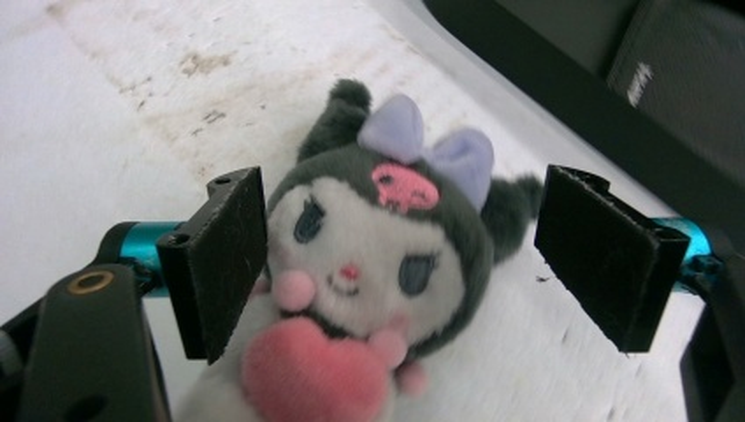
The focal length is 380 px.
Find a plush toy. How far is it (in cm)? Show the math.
Position in the image: (396, 222)
Opposite edges: (268, 244), (454, 337)
Apparent size = √((454 − 268)² + (337 − 244)²) = 208 px
Physical size ≈ 5.8 cm
Depth = focal length × physical size ÷ apparent size = 380 × 5.8 ÷ 208 = 10.6 cm
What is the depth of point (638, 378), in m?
0.14
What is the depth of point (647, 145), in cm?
16.0
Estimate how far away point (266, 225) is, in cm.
10.9
